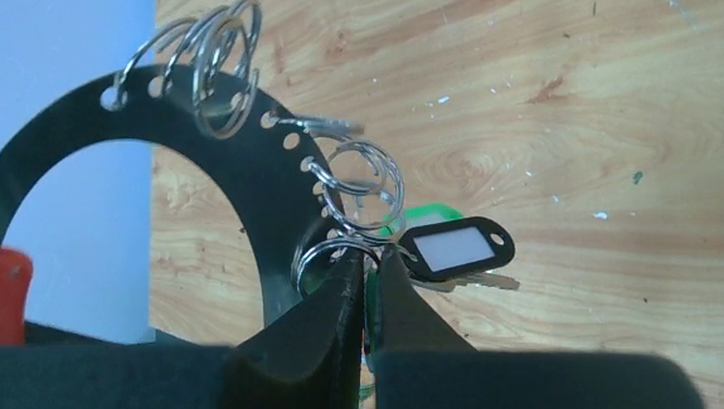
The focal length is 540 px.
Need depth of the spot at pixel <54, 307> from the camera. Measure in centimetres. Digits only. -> 71
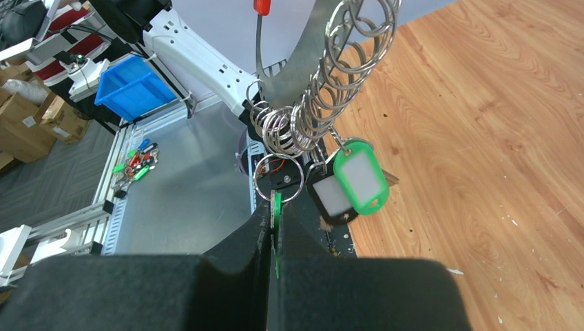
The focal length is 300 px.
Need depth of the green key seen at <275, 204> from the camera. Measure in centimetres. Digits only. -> 13
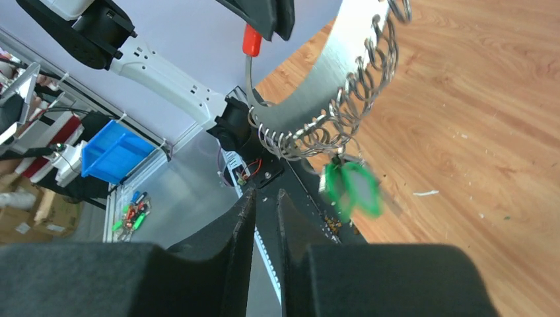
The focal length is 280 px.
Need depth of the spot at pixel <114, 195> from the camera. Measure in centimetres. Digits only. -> 95
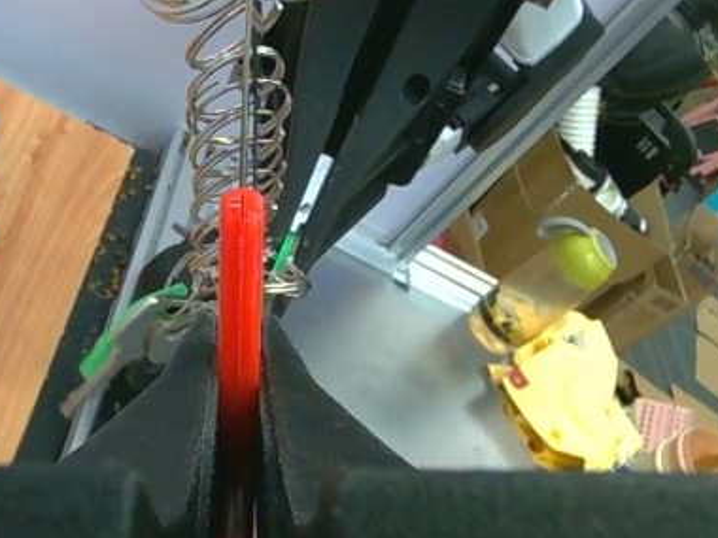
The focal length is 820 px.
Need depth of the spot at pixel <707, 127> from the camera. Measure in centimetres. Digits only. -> 390
